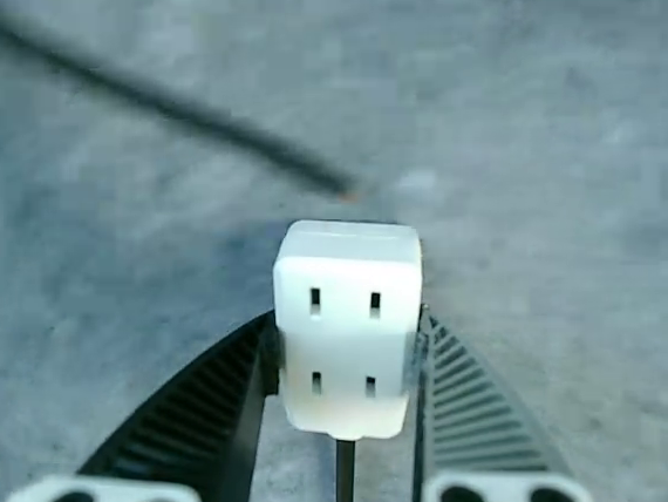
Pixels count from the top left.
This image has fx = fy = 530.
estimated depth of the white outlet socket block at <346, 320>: 13.0 cm.
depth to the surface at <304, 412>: 14.6 cm.
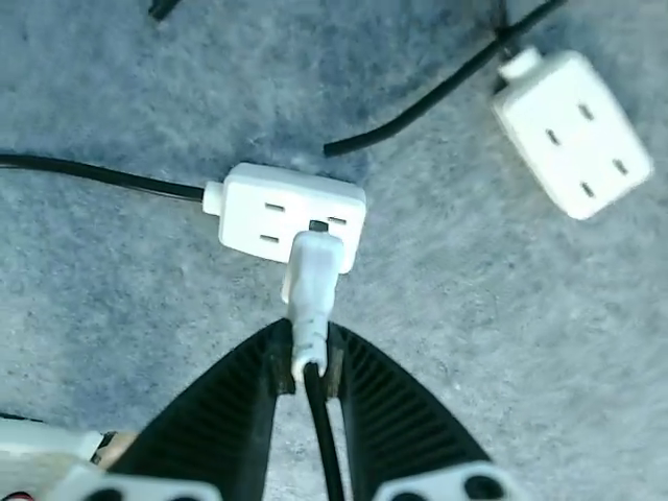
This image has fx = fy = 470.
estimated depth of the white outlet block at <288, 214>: 17.4 cm.
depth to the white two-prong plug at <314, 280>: 13.0 cm.
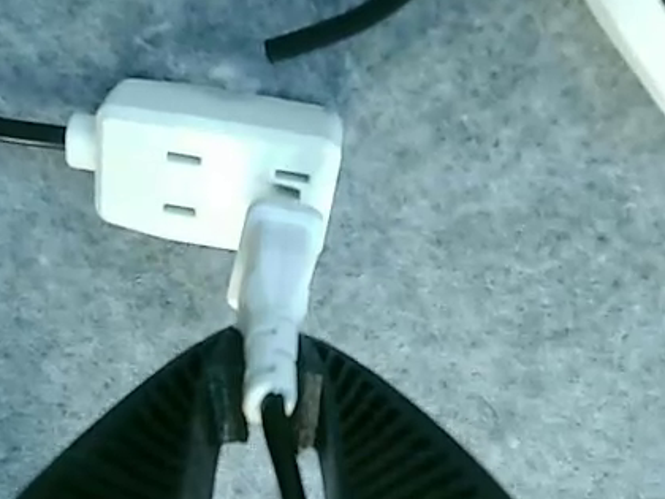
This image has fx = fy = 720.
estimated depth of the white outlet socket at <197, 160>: 14.5 cm.
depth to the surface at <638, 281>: 17.8 cm.
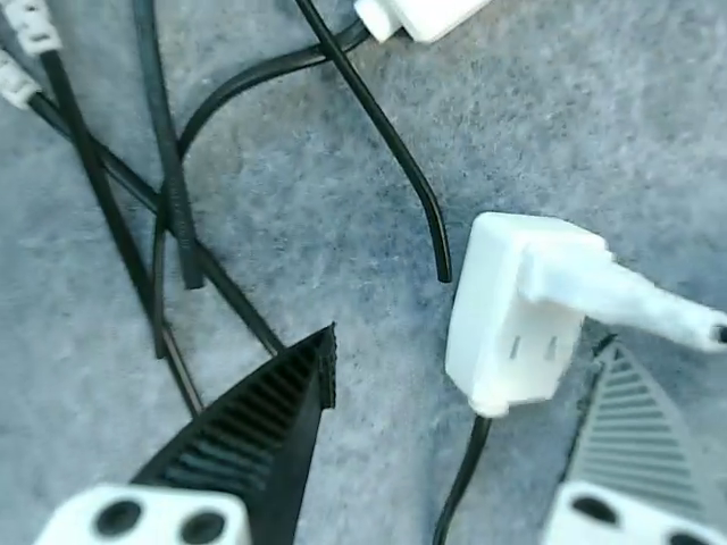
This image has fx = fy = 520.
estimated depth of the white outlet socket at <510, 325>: 14.1 cm.
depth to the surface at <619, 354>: 11.2 cm.
